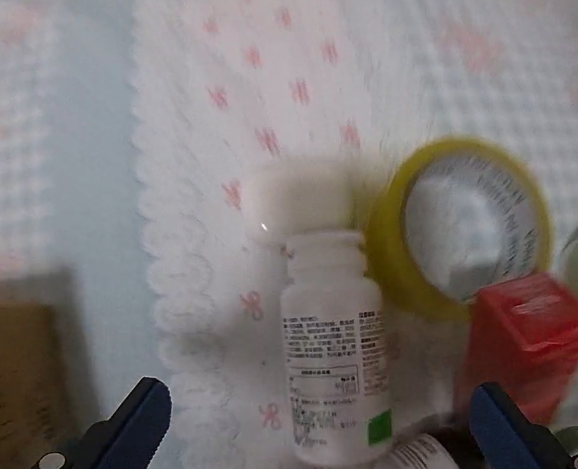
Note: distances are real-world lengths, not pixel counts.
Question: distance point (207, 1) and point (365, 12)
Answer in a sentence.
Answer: Point (365, 12) lies at a distance from point (207, 1) of about 3.9 in.

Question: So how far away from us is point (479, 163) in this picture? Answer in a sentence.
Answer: By my estimate, point (479, 163) is 6.5 in from the camera.

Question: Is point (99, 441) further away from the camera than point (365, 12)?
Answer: no

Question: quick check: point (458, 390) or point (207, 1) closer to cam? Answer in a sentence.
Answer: Looking at point (458, 390) and point (207, 1), what sits nearer the lens is point (458, 390).

